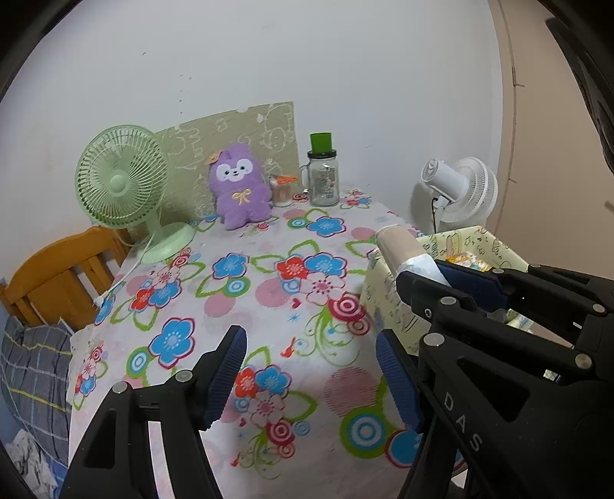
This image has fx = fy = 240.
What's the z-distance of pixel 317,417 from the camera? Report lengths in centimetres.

approximately 20.9 cm

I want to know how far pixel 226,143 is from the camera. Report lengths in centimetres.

approximately 55.4 cm

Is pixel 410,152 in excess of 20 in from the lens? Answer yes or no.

yes

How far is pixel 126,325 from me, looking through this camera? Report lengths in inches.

approximately 12.6 in

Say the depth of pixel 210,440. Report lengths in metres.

approximately 0.187 m

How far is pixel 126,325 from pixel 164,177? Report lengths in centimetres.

approximately 29.7 cm

